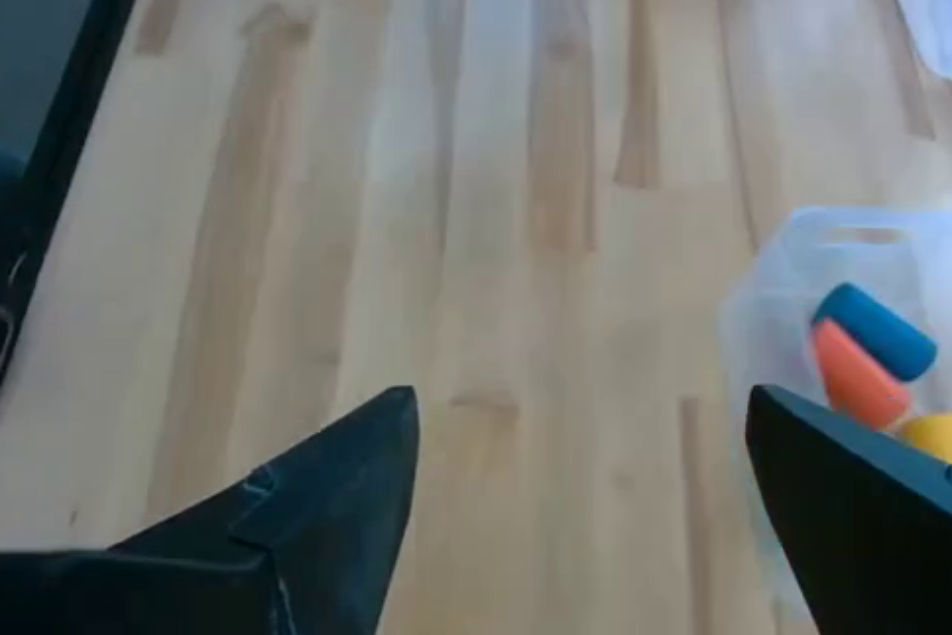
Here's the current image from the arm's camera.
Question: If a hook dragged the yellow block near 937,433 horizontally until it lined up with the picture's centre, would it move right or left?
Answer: left

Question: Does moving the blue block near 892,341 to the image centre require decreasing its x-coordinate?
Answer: yes

